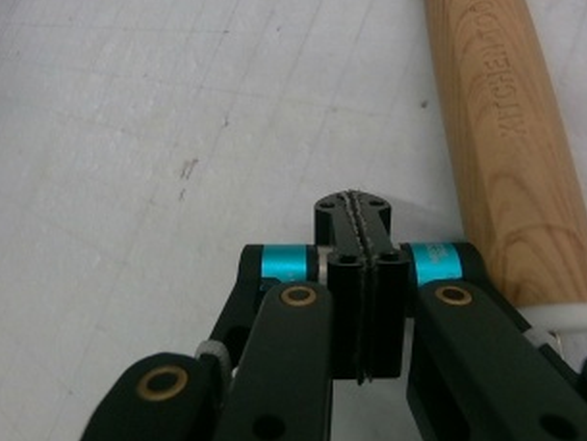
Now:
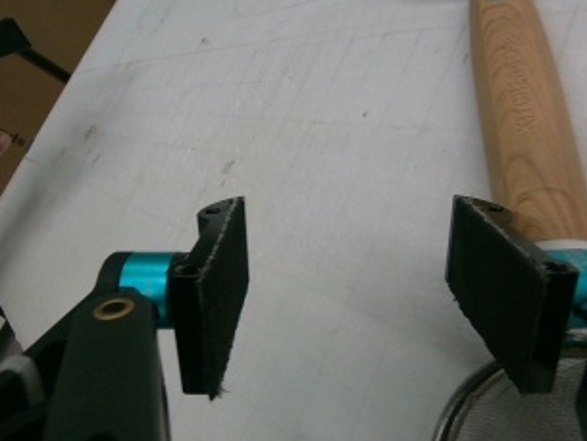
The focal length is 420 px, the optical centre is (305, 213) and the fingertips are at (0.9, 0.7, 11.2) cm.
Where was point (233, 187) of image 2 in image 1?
[202, 204]
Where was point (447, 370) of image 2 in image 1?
out of view
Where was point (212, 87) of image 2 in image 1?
[146, 34]
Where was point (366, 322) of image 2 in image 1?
out of view
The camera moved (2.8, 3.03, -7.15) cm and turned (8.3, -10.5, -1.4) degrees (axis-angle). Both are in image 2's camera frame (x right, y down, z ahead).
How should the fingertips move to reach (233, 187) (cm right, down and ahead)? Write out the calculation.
Match in image 1: (202, 204)
Lens distortion: small
Without the rotation = (202, 204) rotated by (-8.3, 10.5, 1.4) degrees = (280, 263)
Shift in y = 263 − 187 = 76 px
Pixels from centre = 263 − 213 = 50 px
Depth = (focal length × move down − pixels from centre × move ahead) / shift = (420 × 3.03 − 50 × (-7.15)) / 76 = (1272.6 − (-357.5)) / 76 = 1630.1 / 76 = 21.4 cm
Right of the camera = (x − centre x) × depth / focal length = (233 − 305) × 21.4 / 420 = -3.7 cm
Down from the camera = (y − centre y) × depth / focal length = (187 − 213) × 21.4 / 420 = -1.3 cm
From the fingertips = (right, down, depth) − fingertips = (-3.7, -1.3, 21.4) − (0.9, 0.7, 11.2) = (-4.6, -2.0, 10.2) cm
If I closed now, would that point be between the fingertips? no
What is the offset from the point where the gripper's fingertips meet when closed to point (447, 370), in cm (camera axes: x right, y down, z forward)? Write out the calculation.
Match in image 1: out of view, so can't triangulate
Depth by eye ≈ 11.8 cm
Right of the camera = (x − centre x) × depth / focal length = (447 − 305) × 11.8 / 420 = 4.0 cm
Down from the camera = (y − centre y) × depth / focal length = (370 − 213) × 11.8 / 420 = 4.4 cm
From the fingertips = (right, down, depth) − fingertips = (4.0, 4.4, 11.8) − (0.9, 0.7, 11.2) = (3.1, 3.7, 0.6) cm
If I closed now, would that point be between the fingertips? no
